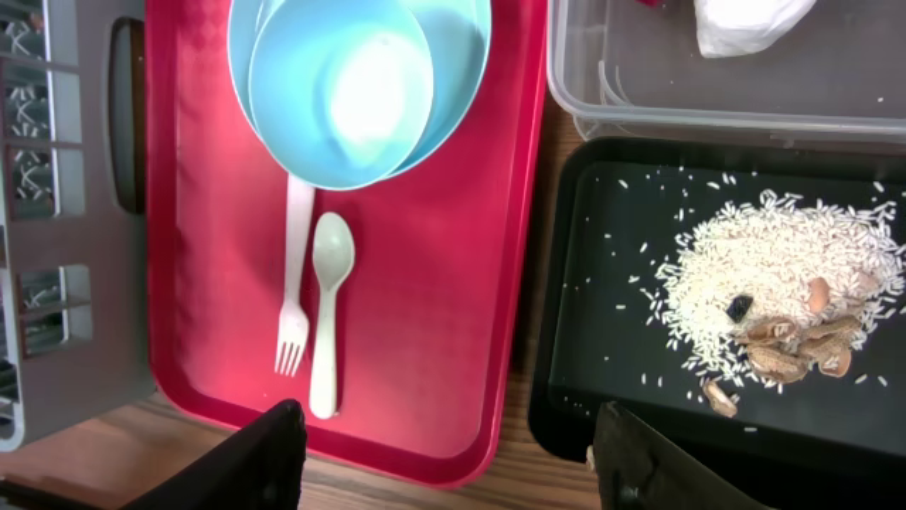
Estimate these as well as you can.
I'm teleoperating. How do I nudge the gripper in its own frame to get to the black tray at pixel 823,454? Right 21.7 cm; down 14.4 cm; forward 12.2 cm.
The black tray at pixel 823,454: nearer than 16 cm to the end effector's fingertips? Nope.
